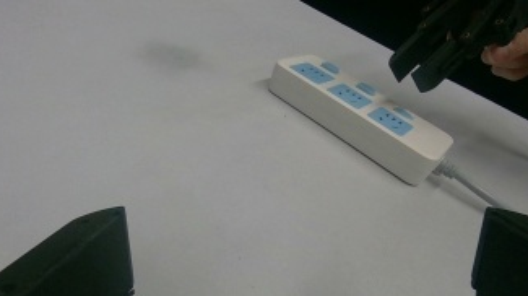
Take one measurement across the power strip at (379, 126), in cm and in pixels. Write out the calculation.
Real size ≈ 16.4 cm
Endpoints: (280, 60), (437, 165)
Apparent size = √((437 − 280)² + (165 − 60)²) = 189 px
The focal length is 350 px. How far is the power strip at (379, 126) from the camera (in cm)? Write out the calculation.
Depth = focal length × real size / apparent size = 350 × 16.4 / 189 = 30.4 cm
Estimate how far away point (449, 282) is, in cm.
22.1
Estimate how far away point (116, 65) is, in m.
0.289
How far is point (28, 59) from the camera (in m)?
0.259
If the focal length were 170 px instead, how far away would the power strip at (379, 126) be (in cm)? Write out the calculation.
Depth = focal length × real size / apparent size = 170 × 16.4 / 189 = 14.8 cm
